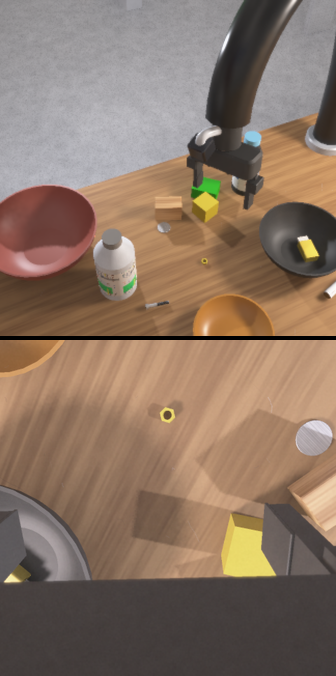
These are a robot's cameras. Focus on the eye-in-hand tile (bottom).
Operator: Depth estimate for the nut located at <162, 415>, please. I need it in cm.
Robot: 23.5cm
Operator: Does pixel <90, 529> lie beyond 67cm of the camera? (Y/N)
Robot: N
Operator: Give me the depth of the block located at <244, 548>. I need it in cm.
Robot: 22.1cm
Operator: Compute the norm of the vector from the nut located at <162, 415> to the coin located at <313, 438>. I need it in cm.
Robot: 10.8cm
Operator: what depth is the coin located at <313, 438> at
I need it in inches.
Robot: 9.1in
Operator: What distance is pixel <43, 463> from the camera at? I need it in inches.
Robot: 10.2in
